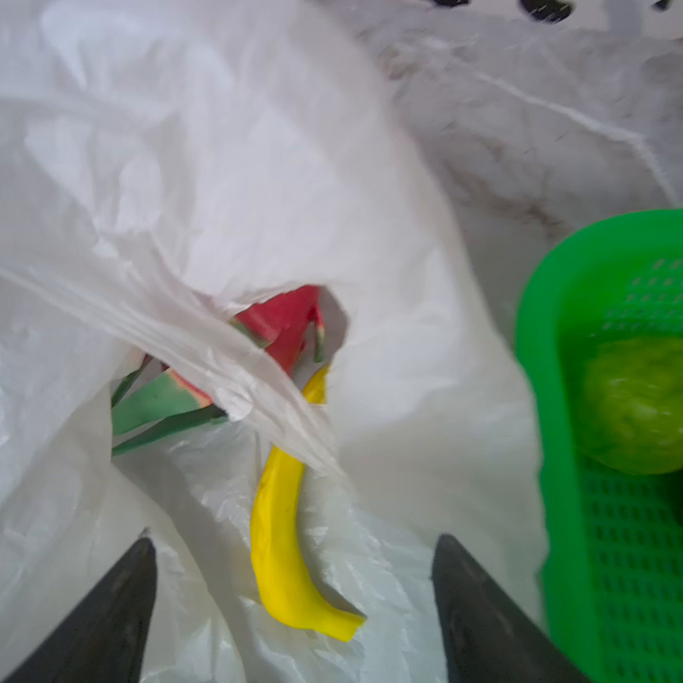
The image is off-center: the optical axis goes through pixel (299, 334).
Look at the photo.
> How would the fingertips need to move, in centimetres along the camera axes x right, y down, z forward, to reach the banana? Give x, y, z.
0.0, 8.6, 11.6
